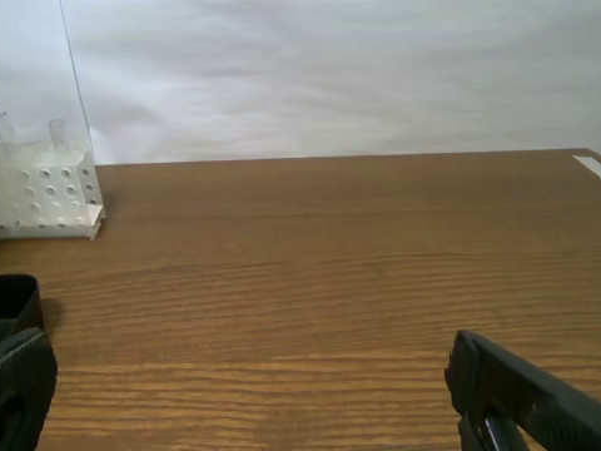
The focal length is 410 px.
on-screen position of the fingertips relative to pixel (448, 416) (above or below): above
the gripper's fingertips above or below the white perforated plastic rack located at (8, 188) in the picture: below
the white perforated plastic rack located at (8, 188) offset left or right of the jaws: left by 27.7 cm
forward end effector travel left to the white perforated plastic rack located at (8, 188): 29.6 cm
